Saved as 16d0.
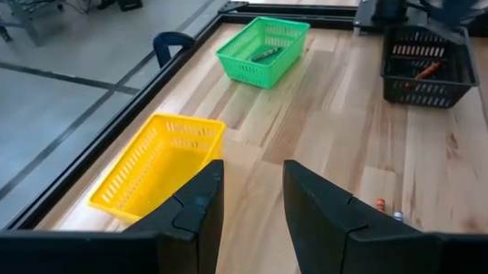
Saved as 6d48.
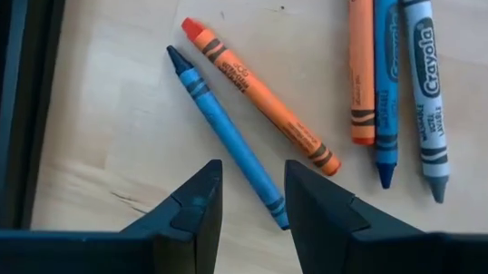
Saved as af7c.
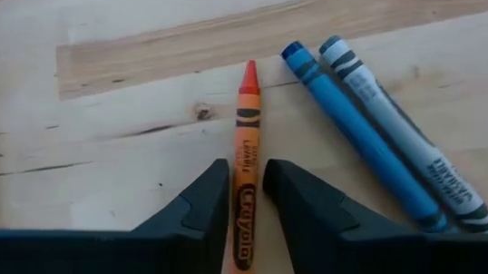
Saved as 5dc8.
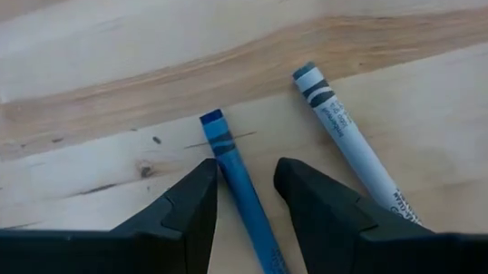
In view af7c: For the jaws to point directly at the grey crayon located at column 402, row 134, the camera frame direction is up.
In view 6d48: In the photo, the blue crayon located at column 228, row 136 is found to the left of the gripper.
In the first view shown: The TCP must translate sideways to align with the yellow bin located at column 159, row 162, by eleven centimetres left.
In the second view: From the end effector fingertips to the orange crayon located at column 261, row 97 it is three centimetres.
